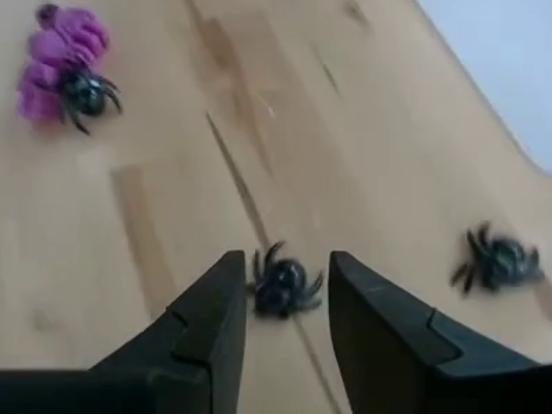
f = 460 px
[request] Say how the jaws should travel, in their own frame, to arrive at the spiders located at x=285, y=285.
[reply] 0.001 m right, 0.023 m down, 0.037 m forward
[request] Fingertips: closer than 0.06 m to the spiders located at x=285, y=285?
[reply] Yep
